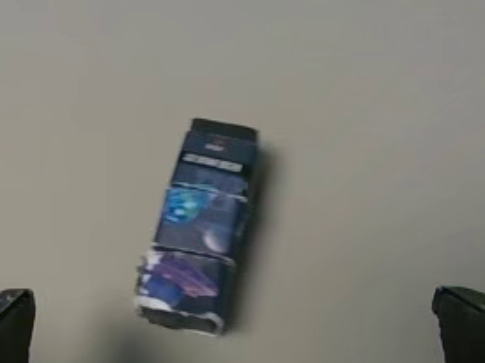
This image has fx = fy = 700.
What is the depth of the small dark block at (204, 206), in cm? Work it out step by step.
True size ≈ 4.5 cm
Opposite edges: (179, 328), (223, 122)
Size in the image = sqrt((223 - 179)^2 + (328 - 122)^2) = 211 px
Depth = focal length * true size / size in the image = 700 * 4.5 / 211 = 14.9 cm
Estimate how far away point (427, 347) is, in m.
0.144
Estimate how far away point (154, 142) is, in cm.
16.7
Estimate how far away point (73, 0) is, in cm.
18.5
